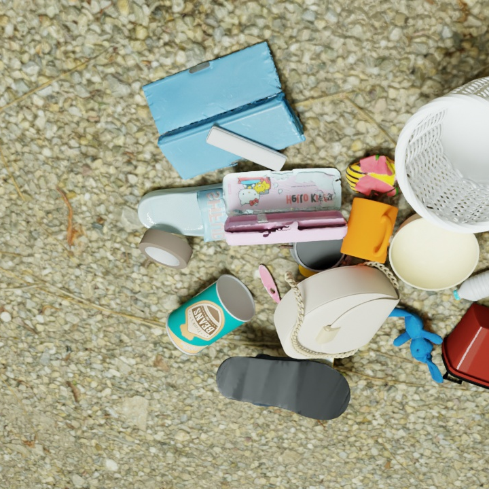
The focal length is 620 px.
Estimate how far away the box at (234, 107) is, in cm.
100.5
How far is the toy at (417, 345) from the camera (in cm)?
120.6
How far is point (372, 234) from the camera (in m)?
1.002
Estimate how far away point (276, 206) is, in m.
0.978
